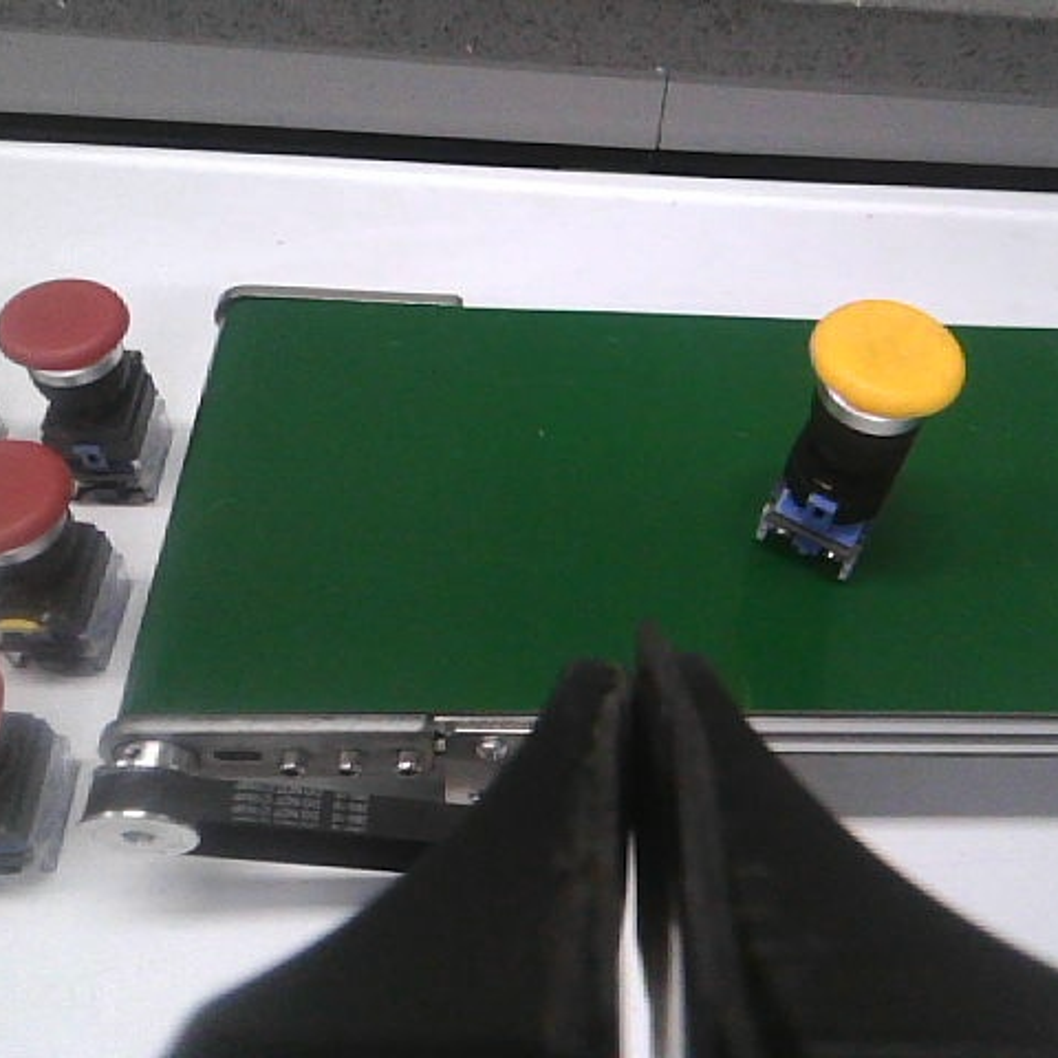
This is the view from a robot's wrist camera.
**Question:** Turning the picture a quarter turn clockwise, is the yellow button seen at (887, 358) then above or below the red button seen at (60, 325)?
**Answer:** below

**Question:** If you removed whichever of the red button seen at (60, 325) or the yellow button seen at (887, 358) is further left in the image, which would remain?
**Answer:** the yellow button

